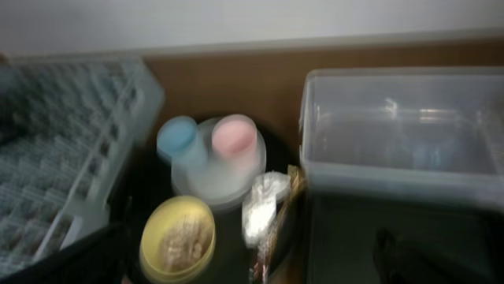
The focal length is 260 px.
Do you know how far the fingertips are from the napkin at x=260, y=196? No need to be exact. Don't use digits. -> thirty-two centimetres
